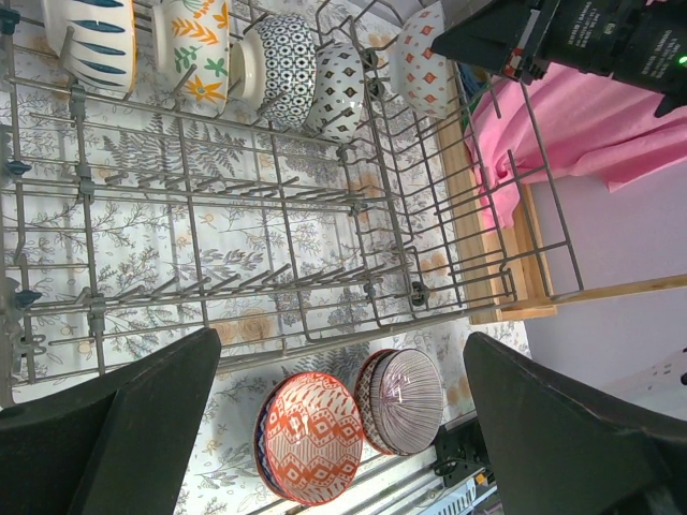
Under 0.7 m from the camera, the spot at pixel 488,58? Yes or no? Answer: Yes.
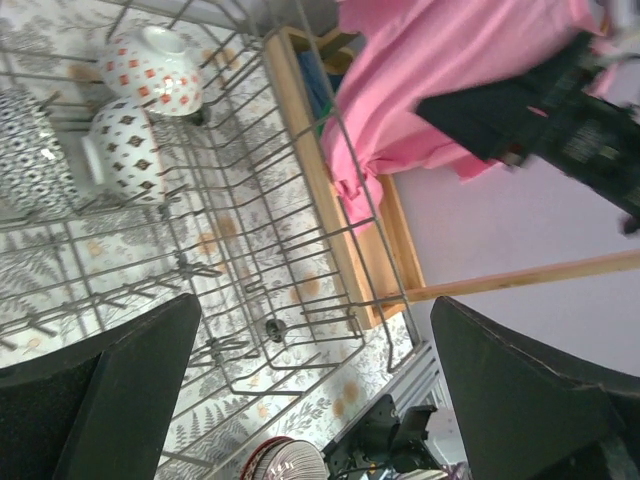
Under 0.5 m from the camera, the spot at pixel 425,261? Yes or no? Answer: No.
